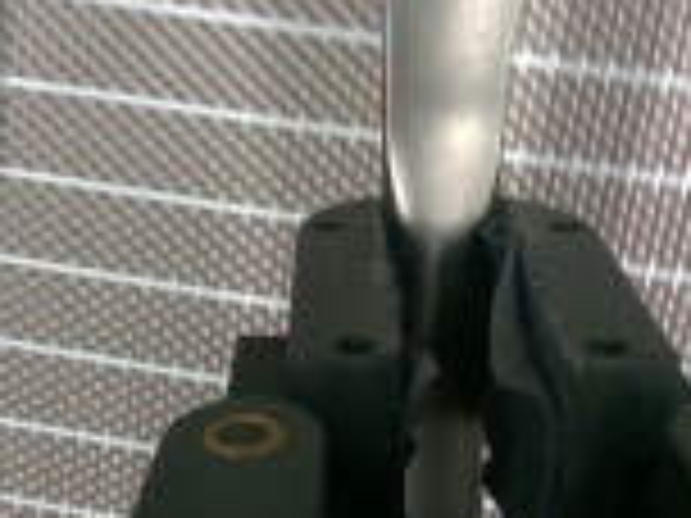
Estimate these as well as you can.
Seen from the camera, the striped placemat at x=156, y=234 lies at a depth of 146 millimetres.
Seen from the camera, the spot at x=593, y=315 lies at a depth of 82 millimetres.
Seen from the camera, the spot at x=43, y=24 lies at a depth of 141 millimetres.
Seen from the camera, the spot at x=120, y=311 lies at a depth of 150 millimetres.
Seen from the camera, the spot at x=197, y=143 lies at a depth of 143 millimetres.
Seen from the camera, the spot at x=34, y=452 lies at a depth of 156 millimetres.
